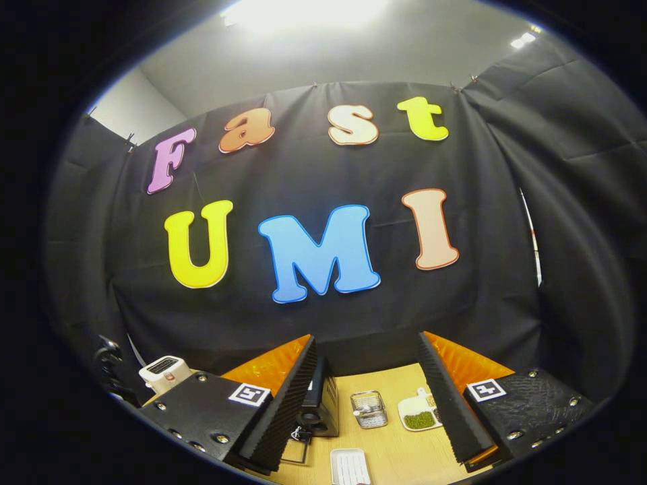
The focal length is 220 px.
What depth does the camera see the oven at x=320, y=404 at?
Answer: 0.32 meters
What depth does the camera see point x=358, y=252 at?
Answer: 0.67 meters
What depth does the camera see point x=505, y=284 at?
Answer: 0.55 meters
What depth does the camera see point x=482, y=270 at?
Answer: 0.61 meters
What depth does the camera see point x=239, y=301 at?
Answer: 0.67 meters
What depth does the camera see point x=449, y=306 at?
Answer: 0.62 meters
